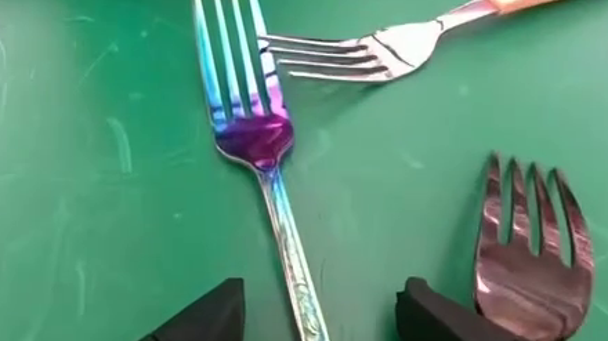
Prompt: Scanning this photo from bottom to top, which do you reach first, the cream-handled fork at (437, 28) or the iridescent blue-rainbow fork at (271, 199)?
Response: The iridescent blue-rainbow fork.

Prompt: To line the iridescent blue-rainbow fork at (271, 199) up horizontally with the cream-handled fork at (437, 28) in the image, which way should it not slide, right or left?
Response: Left.

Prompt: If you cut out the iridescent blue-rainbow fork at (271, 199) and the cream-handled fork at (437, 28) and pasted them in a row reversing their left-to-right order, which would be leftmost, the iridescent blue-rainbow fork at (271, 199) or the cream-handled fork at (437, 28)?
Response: The cream-handled fork.

